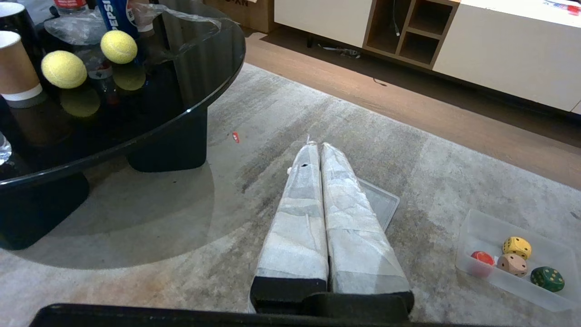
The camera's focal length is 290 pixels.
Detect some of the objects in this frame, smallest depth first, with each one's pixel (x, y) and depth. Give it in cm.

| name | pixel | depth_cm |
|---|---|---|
| clear plastic container | [5, 146] | 40.6 |
| brown paper cup | [19, 81] | 49.4 |
| yellow tennis ball | [63, 69] | 51.1 |
| yellow tennis ball | [129, 77] | 58.5 |
| yellow tennis ball | [118, 46] | 58.5 |
| clear plastic bag | [86, 27] | 65.5 |
| green dice | [548, 278] | 74.5 |
| red dice | [482, 269] | 76.0 |
| wooden dice | [513, 264] | 76.3 |
| yellow dice | [518, 245] | 80.3 |
| clear plastic container | [479, 231] | 88.2 |
| clear plastic container | [384, 204] | 94.1 |
| white cabinet | [524, 50] | 118.3 |

